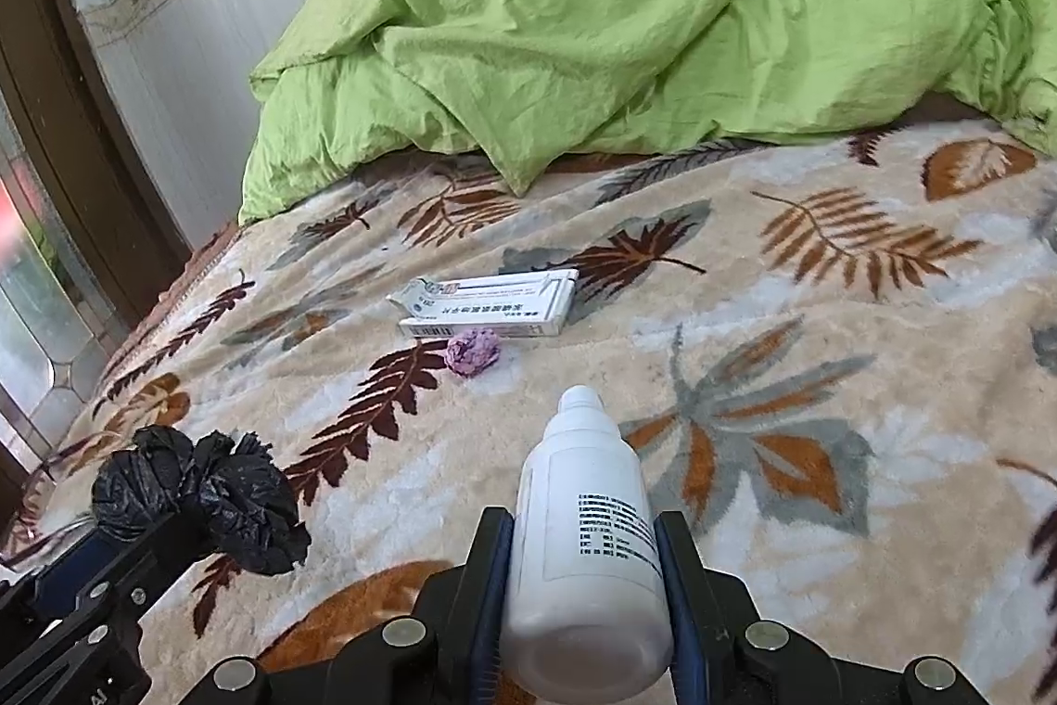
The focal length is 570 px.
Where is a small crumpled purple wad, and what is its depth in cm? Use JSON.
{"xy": [475, 353], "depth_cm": 32.0}
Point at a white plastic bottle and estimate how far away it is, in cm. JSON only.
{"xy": [589, 551], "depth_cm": 9.5}
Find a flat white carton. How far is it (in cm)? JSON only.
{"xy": [487, 305], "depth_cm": 35.8}
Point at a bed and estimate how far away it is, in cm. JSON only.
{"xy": [1006, 338], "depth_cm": 24.2}
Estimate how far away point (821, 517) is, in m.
0.21
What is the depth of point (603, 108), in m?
0.49
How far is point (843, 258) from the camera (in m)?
0.33
